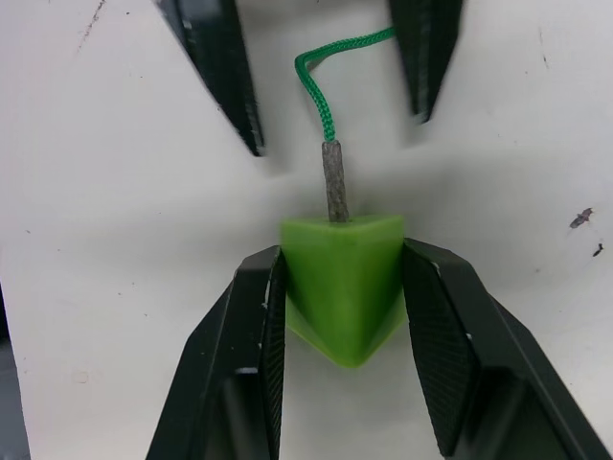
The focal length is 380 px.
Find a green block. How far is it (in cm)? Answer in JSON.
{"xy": [346, 302], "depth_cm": 8.3}
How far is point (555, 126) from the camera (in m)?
0.106
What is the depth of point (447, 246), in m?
0.102
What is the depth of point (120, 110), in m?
0.112
